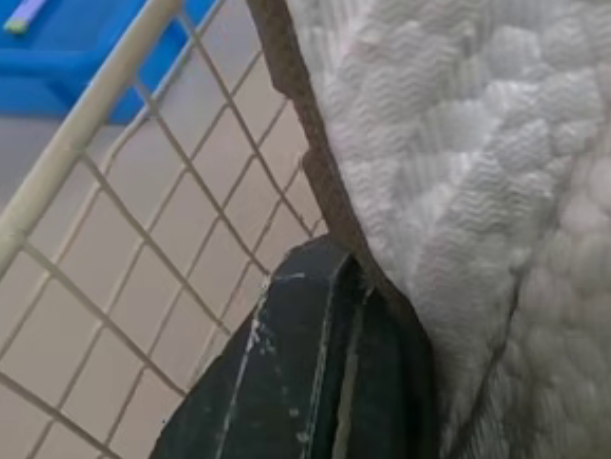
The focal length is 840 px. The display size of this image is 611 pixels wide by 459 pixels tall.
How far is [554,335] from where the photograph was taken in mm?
64

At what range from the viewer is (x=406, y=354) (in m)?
0.07

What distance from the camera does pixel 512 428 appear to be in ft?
0.23

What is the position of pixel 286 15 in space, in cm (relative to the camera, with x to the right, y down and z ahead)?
(-0.1, -1.6, 6.3)

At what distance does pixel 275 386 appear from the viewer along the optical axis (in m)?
0.07

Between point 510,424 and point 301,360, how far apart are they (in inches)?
0.77

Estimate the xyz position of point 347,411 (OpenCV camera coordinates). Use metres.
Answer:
(0.003, 0.014, 0.065)

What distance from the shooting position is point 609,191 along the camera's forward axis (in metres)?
0.06

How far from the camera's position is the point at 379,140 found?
6.3cm

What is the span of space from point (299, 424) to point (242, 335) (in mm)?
10

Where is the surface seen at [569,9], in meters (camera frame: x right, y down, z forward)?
(0.018, -0.015, 0.056)

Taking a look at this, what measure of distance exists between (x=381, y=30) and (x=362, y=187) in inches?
0.49

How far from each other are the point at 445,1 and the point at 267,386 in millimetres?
31

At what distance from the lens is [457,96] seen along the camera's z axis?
60 millimetres

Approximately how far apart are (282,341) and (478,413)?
1.9 centimetres

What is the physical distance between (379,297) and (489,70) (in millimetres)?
23

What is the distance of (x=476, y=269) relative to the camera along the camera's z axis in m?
0.07

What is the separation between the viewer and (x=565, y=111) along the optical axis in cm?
5.8
